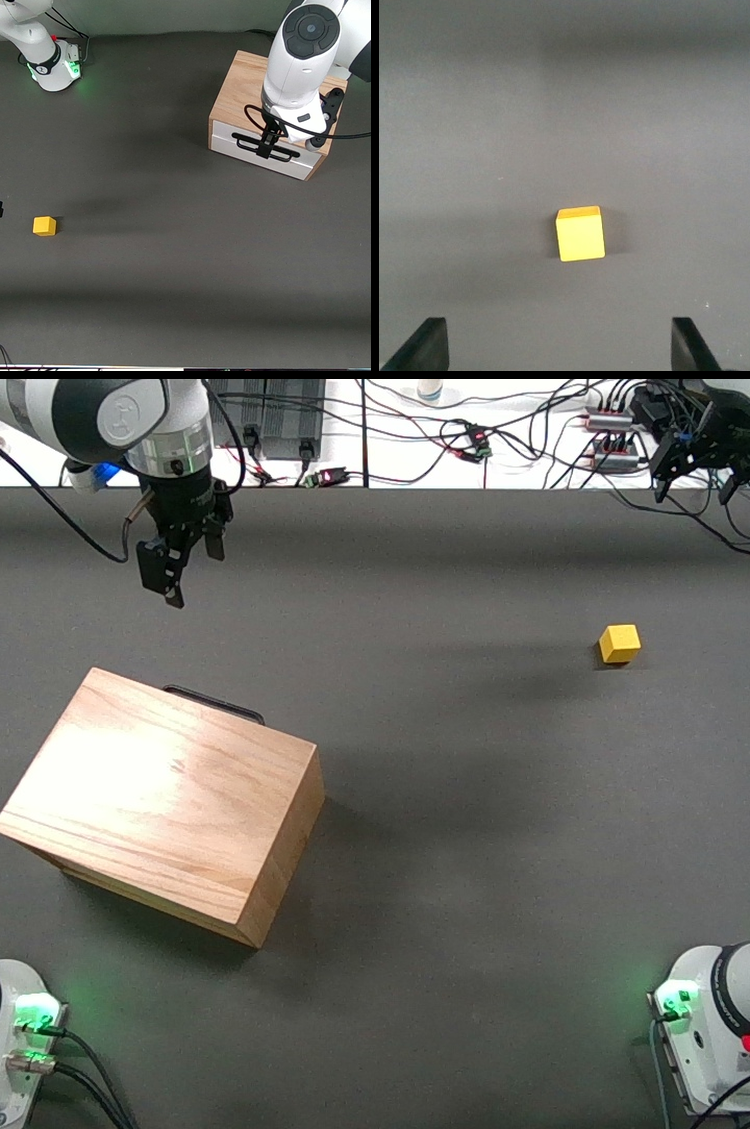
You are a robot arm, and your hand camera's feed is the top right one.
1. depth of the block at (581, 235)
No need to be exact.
42 cm.
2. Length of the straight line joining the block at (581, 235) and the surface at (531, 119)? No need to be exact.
15 cm.
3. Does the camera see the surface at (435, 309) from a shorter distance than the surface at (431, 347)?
No.
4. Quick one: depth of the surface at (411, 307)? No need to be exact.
50 cm.
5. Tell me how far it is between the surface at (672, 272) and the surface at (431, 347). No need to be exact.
39 cm.
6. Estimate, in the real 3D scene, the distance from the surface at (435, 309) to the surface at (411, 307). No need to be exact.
3 cm.
